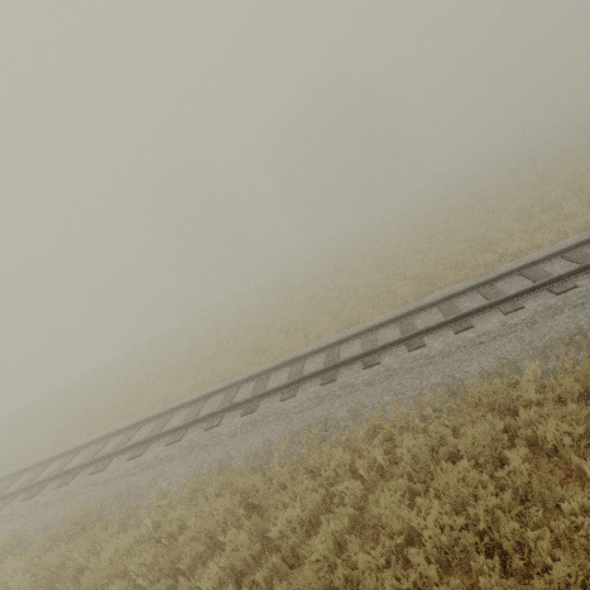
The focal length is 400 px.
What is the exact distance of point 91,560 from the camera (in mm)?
7682

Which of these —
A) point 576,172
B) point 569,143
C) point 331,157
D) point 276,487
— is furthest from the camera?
point 331,157

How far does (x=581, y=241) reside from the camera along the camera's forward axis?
9602 millimetres

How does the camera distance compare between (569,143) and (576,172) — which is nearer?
(576,172)

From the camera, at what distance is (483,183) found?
29.6m

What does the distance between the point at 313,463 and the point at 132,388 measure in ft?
49.5

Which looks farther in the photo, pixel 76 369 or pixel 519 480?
pixel 76 369

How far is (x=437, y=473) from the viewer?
5.81m

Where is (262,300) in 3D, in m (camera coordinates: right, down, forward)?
(-2.04, 0.35, 25.79)

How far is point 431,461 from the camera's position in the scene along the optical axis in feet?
19.7

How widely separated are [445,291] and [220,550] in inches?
356

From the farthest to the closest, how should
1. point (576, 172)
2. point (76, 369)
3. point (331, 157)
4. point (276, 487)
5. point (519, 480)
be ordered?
1. point (331, 157)
2. point (76, 369)
3. point (576, 172)
4. point (276, 487)
5. point (519, 480)

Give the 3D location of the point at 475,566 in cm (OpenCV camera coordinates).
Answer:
(201, 302, 432)

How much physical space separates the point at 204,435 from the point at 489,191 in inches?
944

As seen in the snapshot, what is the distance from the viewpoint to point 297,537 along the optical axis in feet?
19.8

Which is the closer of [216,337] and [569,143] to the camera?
[216,337]

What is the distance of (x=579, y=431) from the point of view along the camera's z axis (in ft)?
16.6

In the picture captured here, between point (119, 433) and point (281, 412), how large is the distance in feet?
21.7

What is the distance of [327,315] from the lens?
16.0 meters

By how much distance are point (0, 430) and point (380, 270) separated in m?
25.9

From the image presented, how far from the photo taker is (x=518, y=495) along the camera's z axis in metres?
4.79
